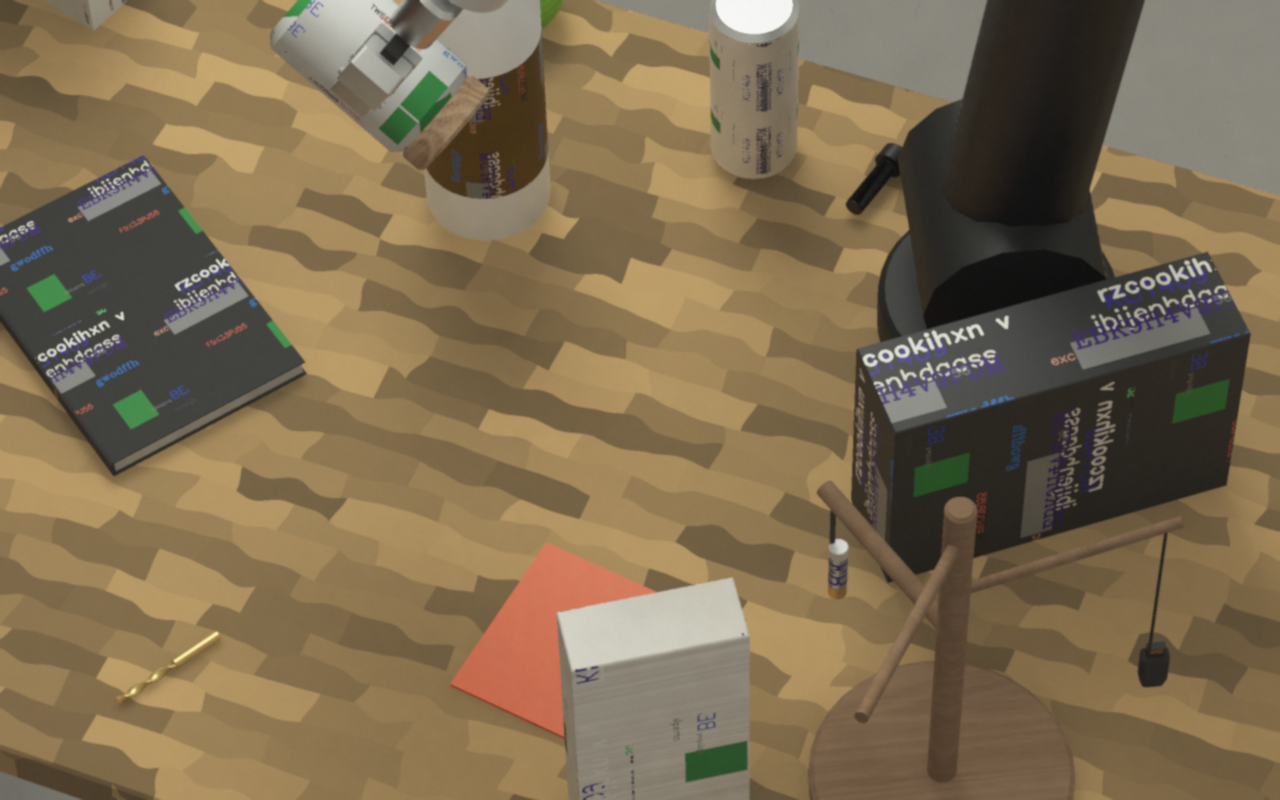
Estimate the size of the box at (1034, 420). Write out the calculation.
Real span ≈ 23.0 cm
Edge pixels: (852, 471), (1246, 361)
Span in pixels = sqrt((1246 - 852)^2 + (471 - 361)^2) = 409 px
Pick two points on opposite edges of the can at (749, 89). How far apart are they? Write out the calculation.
Real span ≈ 5.2 cm
Edge pixels: (710, 89), (797, 89)
Span in pixels = 797 - 710 = 87 px
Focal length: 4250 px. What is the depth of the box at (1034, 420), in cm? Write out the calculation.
Distance = focal length * real span / span in pixels = 4250 * 23.0 / 409 = 239.0 cm
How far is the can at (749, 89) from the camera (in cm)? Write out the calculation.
Distance = focal length * real span / span in pixels = 4250 * 5.2 / 87 = 254.0 cm
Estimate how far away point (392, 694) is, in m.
2.387
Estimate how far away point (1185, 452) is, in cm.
241.7
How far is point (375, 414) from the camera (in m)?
2.502
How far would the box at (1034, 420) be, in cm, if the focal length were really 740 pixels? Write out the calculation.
Distance = focal length * real span / span in pixels = 740 * 23.0 / 409 = 41.6 cm
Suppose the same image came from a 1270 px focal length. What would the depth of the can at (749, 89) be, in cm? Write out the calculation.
Distance = focal length * real span / span in pixels = 1270 * 5.2 / 87 = 75.9 cm
